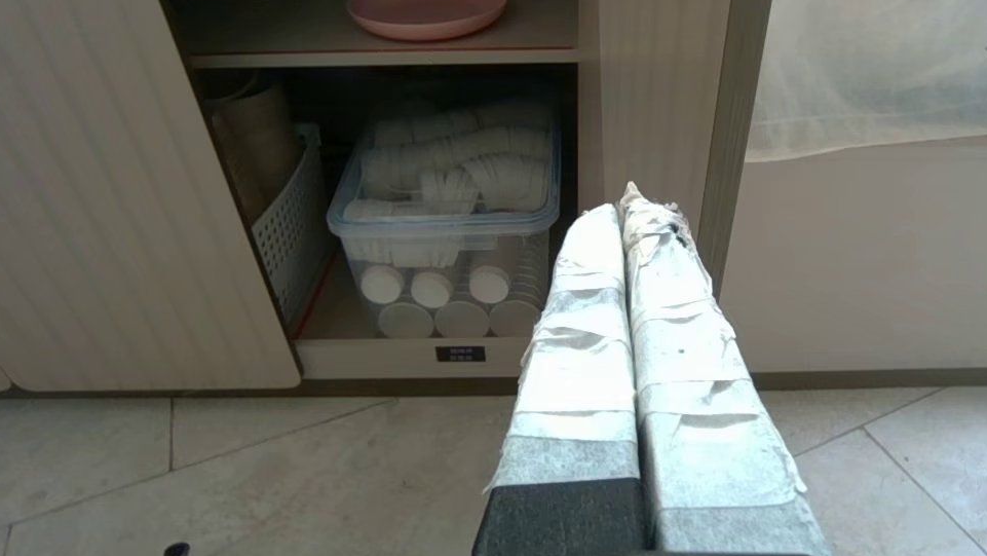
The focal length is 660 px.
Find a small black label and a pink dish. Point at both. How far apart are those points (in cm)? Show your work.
Small black label: at (470, 354), depth: about 94.4 cm
Pink dish: at (439, 16), depth: about 83.9 cm
Gap in the image plane: about 44.4 cm
Depth gap = 94.4 - 83.9 = 10.5 cm
Distance = sqrt(gap in the image plane^2 + depth gap^2) = sqrt(44.4^2 + 10.5^2) = 45.6 cm
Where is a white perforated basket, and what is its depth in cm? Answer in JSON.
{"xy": [293, 237], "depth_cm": 99.2}
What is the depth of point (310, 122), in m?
1.10
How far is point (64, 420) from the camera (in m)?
0.96
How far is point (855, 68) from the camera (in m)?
0.72
